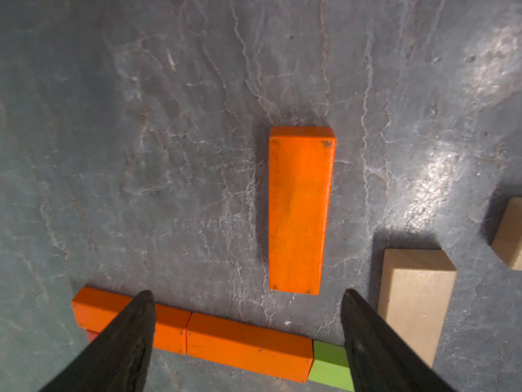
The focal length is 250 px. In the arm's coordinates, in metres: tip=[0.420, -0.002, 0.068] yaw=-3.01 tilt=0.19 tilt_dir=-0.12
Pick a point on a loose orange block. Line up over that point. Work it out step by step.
Loose orange block: pixel (299, 207)
Going straight down, the gripper lands at: (267, 230)
Gap right in the picture ~ 0.015 m
Gap up in the picture ~ 0.015 m
Picture right, in the arm's axes = (cos(yaw), sin(yaw)) = (cos(-3.01), sin(-3.01)) = (-0.991, -0.131)
Picture up, in the arm's axes = (-sin(yaw), cos(yaw)) = (0.131, -0.991)
Move = gap right * picture right + gap up * picture up = 0.015 * (-0.991, -0.131) + 0.015 * (0.131, -0.991) = (-0.013, -0.017) m
Target = tip + move = (0.420, -0.002) + (-0.013, -0.017) = (0.407, -0.019) m
Length of the move = sqrt((-0.013)**2 + (-0.017)**2) = 0.021 m
Lined up to begin with (within 0.02 m)? 0.021 >= 0.02, so no
